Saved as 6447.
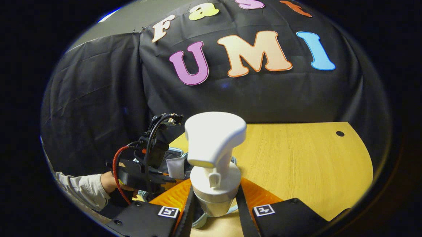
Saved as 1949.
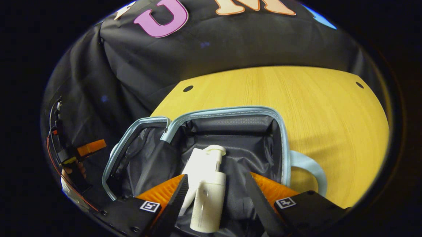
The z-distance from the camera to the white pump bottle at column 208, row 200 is 12.8 centimetres.
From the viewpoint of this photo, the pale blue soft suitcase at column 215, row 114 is 23.7 centimetres away.
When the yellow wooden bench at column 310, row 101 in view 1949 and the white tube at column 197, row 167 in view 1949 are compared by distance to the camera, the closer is the white tube.
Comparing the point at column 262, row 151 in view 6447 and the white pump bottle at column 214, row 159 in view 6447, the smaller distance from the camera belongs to the white pump bottle at column 214, row 159 in view 6447.
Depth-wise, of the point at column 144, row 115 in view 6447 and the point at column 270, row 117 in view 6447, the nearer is the point at column 270, row 117 in view 6447.
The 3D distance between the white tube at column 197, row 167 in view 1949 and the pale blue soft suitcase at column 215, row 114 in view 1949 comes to 12.4 centimetres.
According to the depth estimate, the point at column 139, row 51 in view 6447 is 77.2 centimetres from the camera.
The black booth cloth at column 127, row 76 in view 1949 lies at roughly 62.6 centimetres from the camera.
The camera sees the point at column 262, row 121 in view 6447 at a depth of 66.8 centimetres.
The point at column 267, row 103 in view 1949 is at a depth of 30.9 centimetres.
